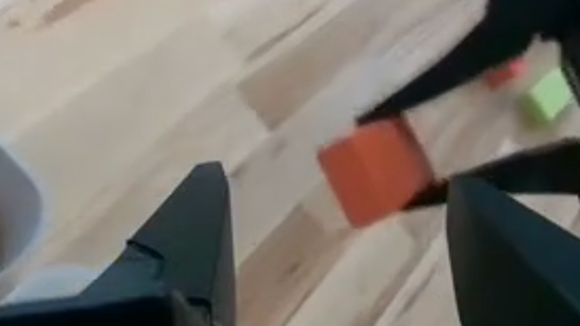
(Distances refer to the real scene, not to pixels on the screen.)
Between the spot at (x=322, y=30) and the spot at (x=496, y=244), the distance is 43.5 centimetres.
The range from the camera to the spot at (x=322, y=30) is 50.4 centimetres.
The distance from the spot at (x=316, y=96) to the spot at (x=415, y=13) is 14.0 centimetres.
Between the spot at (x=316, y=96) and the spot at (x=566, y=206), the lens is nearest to the spot at (x=316, y=96).
